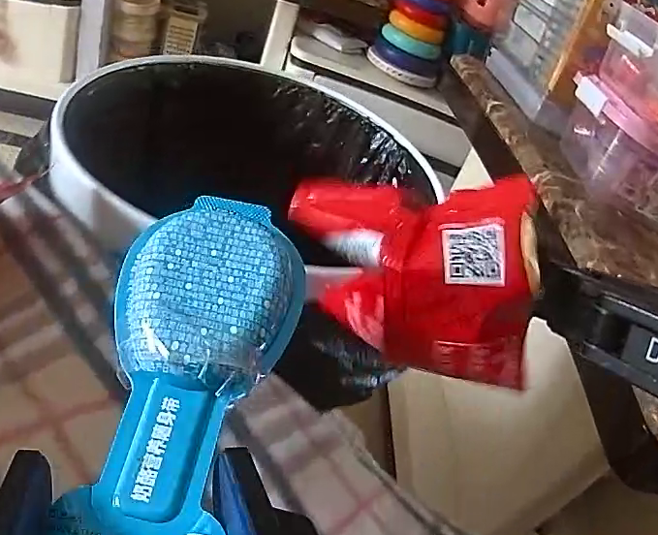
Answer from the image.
Q: distance between the surface at (472, 443) and the surface at (86, 46)?
A: 462 millimetres B: 982 millimetres
Answer:
B: 982 millimetres
camera to the surface at (50, 448) distance pls
A: 379 millimetres B: 244 millimetres C: 588 millimetres D: 157 millimetres
Answer:
D: 157 millimetres
What is the distance between the camera and the surface at (86, 46)?
A: 1980 millimetres B: 1062 millimetres
Answer:
B: 1062 millimetres
